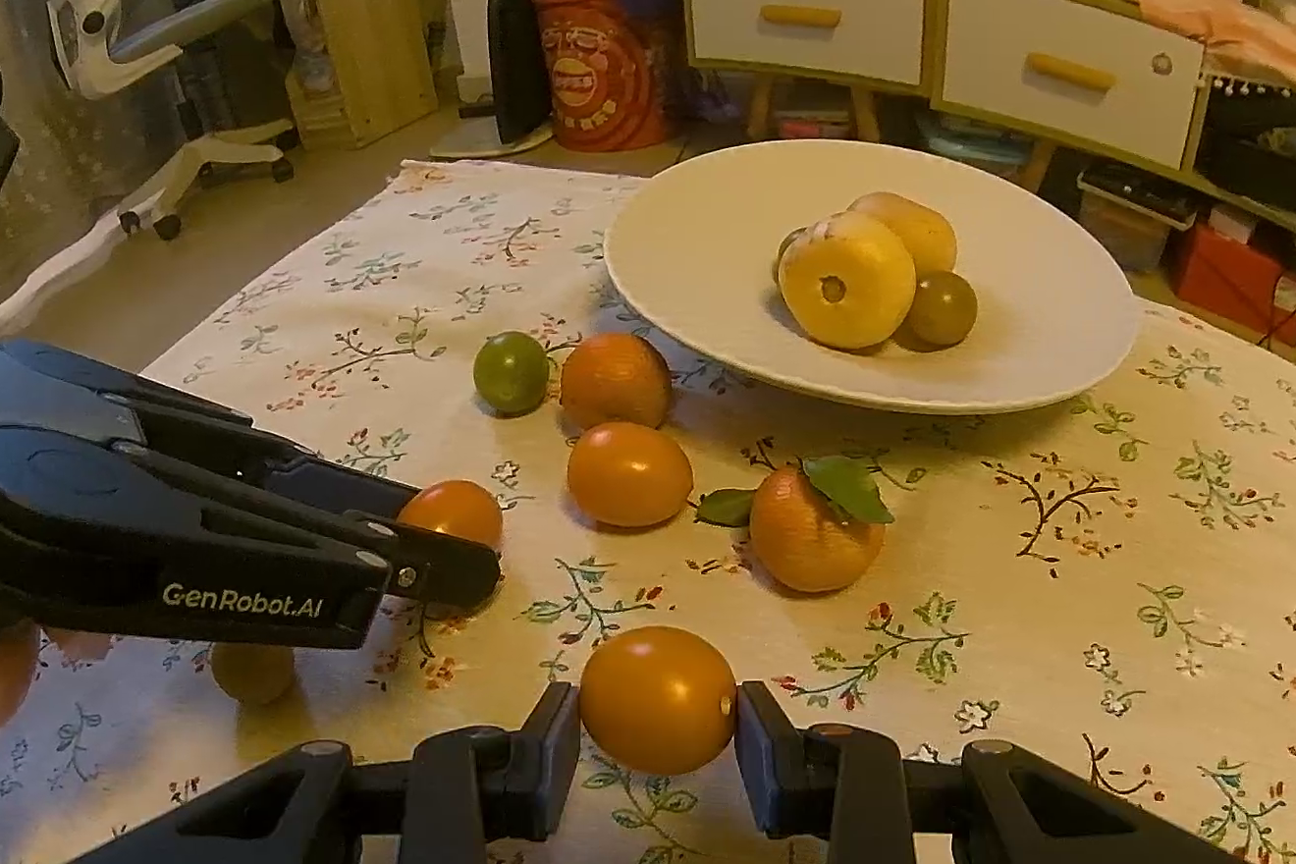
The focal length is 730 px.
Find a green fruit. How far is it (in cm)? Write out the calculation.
Position in the image: (512, 367)
Opposite edges: (511, 332), (511, 414)
Span in pixels = 414 - 332 = 82 px
True span: about 3.1 cm
Depth = focal length * true span / span in pixels = 730 * 3.1 / 82 = 27.6 cm
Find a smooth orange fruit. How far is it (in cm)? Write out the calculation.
Position in the image: (659, 690)
Opposite edges: (656, 626), (656, 774)
Span in pixels = 774 - 626 = 148 px
True span: about 2.9 cm
Depth = focal length * true span / span in pixels = 730 * 2.9 / 148 = 14.3 cm
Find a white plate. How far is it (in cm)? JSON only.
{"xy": [691, 247], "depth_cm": 28.9}
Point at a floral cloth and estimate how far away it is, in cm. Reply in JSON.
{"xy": [1182, 579], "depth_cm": 18.9}
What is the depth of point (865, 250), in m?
0.237
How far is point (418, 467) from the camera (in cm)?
25.5
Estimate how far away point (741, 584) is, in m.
0.213
